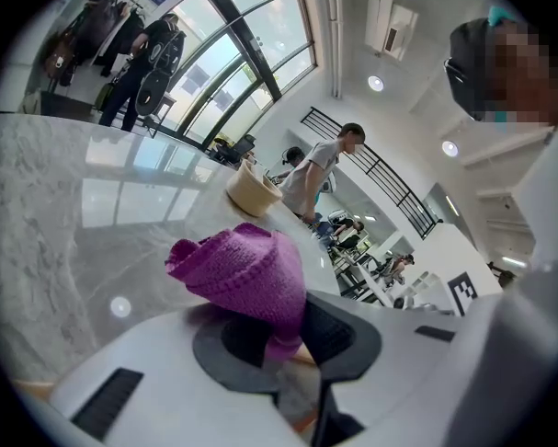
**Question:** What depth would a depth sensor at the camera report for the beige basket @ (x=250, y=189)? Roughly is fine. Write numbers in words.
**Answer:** Thirty-three centimetres.

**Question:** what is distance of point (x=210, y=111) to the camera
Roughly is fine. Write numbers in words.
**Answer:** Two hundred forty-three centimetres.

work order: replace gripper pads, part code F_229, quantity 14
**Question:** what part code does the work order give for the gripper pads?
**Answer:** F_229

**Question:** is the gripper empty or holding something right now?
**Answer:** holding something

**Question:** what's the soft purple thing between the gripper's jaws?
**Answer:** it's a piece of purple fabric, maybe a cloth or a knitted item.

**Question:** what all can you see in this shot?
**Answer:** there's a purple cloth in a gripper, a shiny marble table, a round beige container, a few people, big windows, hanging clothes and ceiling lights.

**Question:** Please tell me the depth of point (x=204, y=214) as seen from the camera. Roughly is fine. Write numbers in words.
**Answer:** Twenty-three centimetres.

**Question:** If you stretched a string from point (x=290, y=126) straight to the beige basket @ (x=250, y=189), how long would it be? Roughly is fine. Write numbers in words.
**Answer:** Five hundred twenty-eight centimetres.

